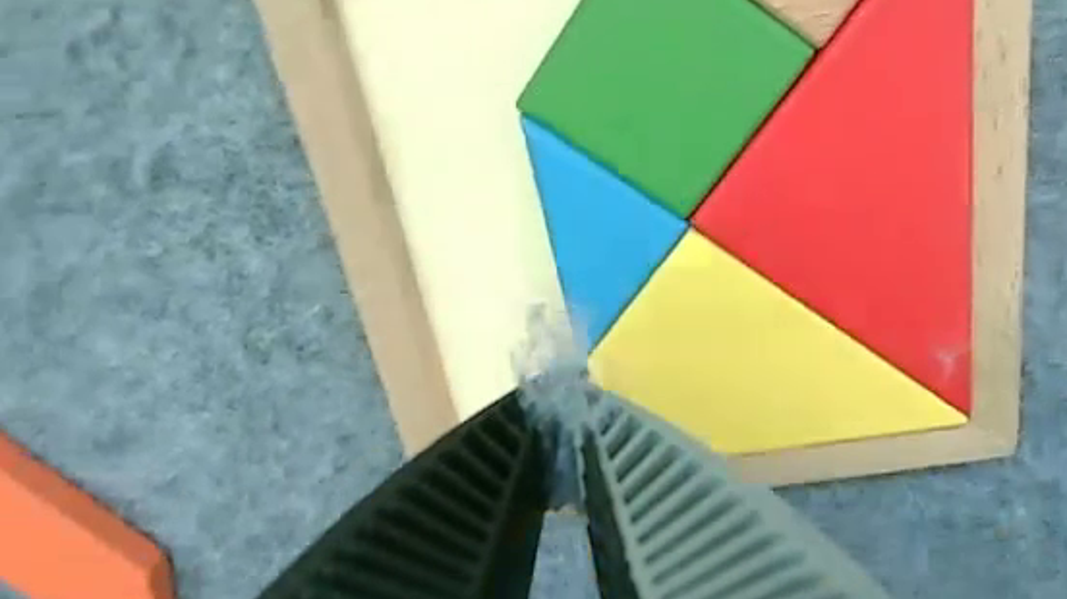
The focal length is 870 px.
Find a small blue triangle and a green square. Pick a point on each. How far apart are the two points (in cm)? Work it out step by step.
Small blue triangle: pixel (600, 228), depth ≈ 15.0 cm
Green square: pixel (667, 74), depth ≈ 13.9 cm
Offset across the image ≈ 2.6 cm
Depth offset = 15.0 − 13.9 = 1.1 cm
Total distance = √(offset across the image² + depth offset²) = √(2.6² + 1.1²) = 2.8 cm
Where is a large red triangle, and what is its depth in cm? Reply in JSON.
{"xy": [861, 180], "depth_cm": 14.6}
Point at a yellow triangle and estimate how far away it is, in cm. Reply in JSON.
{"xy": [764, 364], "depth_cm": 16.0}
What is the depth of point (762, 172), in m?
0.145
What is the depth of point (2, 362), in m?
0.172
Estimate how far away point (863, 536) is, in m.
0.186
